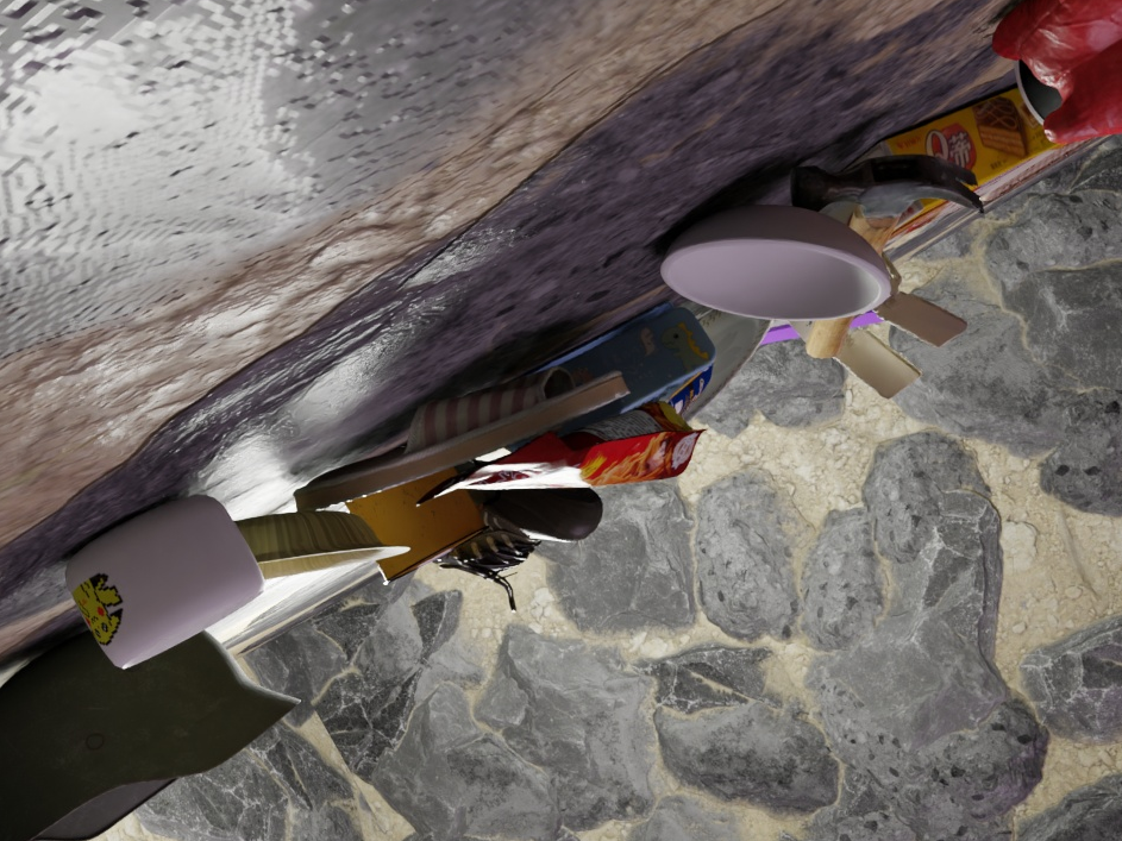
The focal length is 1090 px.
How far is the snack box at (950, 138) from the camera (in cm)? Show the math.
Edge pixels: (892, 237), (1050, 142)
True span ≈ 15.2 cm
Apparent span = √((1050 − 892)² + (237 − 142)²) = 184 px
Depth = focal length × true span / apparent span = 1090 × 15.2 / 184 = 90.0 cm
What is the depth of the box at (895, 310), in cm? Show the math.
Edge pixels: (896, 268), (810, 356)
True span ≈ 11.9 cm
Apparent span = √((896 − 810)² + (356 − 268)²) = 123 px
Depth = focal length × true span / apparent span = 1090 × 11.9 / 123 = 105.5 cm
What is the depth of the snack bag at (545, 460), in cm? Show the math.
Edge pixels: (427, 493), (689, 460)
True span ≈ 20.0 cm
Apparent span = √((689 − 427)² + (493 − 460)²) = 264 px
Depth = focal length × true span / apparent span = 1090 × 20.0 / 264 = 82.6 cm
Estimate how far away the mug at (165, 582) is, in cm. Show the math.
Edge pixels: (84, 619), (242, 533)
True span ≈ 10.5 cm
Apparent span = √((242 − 84)² + (619 − 533)²) = 180 px
Depth = focal length × true span / apparent span = 1090 × 10.5 / 180 = 63.6 cm
